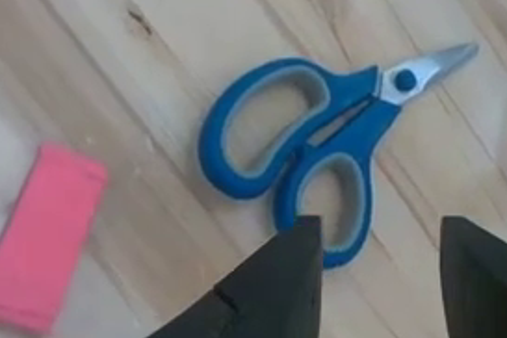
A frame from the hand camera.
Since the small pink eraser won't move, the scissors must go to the left in the image to meet it.
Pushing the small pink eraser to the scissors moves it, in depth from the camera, farther
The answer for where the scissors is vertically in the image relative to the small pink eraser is up.
